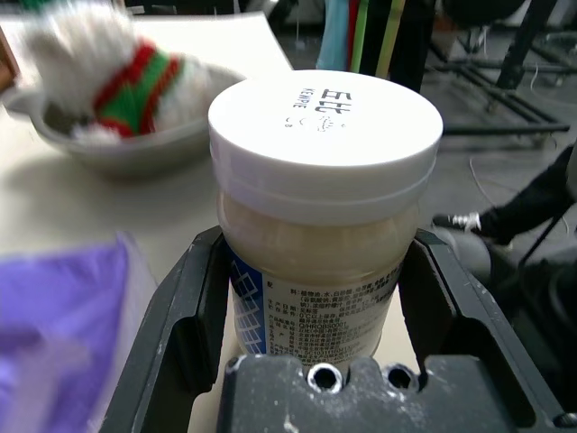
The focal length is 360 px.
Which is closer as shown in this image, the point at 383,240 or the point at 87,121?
the point at 383,240

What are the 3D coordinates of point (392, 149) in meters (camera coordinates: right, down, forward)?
(0.020, -0.013, 0.066)

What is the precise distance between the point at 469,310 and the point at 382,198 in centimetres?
2.7

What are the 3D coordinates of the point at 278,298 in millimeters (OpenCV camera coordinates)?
(-2, 19, 82)

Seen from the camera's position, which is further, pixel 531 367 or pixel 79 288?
pixel 79 288

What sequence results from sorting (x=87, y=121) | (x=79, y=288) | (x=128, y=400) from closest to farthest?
1. (x=128, y=400)
2. (x=79, y=288)
3. (x=87, y=121)

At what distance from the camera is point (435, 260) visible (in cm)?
8.0

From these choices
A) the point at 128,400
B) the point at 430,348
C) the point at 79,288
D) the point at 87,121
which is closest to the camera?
the point at 128,400

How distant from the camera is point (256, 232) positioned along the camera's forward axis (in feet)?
0.242

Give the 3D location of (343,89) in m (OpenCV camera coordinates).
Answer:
(0.015, -0.033, 0.092)

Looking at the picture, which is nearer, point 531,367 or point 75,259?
point 531,367

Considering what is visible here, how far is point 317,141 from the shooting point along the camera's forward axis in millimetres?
68

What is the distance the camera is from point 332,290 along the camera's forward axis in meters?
0.078

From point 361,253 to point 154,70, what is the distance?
220 mm

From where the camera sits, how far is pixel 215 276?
82mm

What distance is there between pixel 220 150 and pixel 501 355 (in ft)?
0.215

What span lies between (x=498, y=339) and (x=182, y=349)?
59 mm

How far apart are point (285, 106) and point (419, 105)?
32mm

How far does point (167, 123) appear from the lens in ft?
0.789

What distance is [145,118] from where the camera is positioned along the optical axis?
0.238 m

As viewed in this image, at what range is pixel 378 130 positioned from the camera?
0.073 meters

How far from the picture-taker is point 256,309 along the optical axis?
9.0cm
